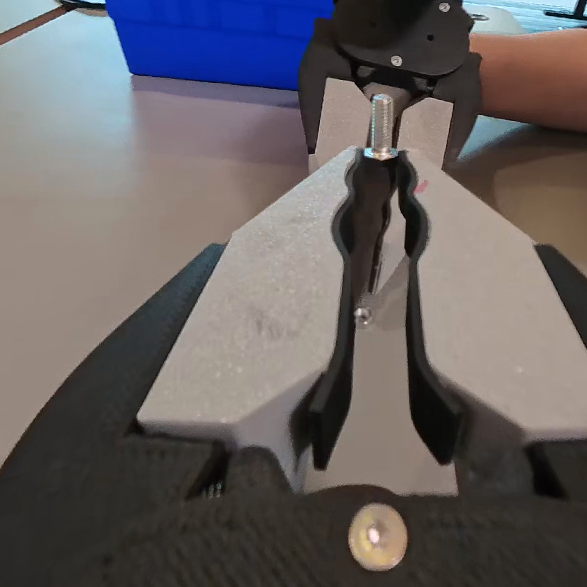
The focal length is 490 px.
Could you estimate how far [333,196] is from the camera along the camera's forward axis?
0.353 ft

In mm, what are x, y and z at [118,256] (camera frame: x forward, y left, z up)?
(280, 88, 25)

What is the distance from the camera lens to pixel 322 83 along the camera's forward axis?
0.224m

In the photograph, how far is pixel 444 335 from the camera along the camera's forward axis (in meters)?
0.076

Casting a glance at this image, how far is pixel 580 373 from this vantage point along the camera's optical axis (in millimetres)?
68

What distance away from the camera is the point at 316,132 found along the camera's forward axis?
0.733 ft

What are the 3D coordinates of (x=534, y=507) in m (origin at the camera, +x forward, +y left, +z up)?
(0.054, -0.026, -0.022)

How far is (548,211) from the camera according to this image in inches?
11.82

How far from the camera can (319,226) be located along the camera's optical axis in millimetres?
100

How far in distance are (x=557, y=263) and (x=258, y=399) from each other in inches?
2.26

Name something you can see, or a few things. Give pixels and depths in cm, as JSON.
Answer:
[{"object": "bolt", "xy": [380, 123], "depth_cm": 12.7}]

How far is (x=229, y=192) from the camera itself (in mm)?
319
